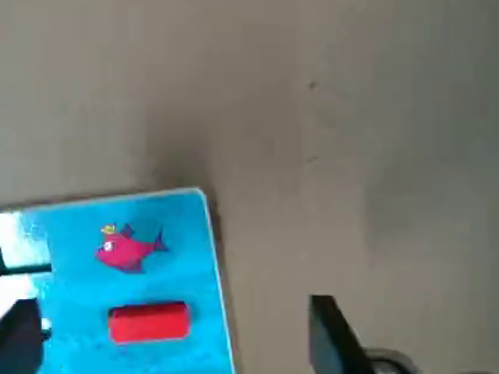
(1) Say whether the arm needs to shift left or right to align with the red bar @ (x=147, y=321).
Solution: left
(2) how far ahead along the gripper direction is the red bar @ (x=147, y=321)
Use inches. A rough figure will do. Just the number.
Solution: 1
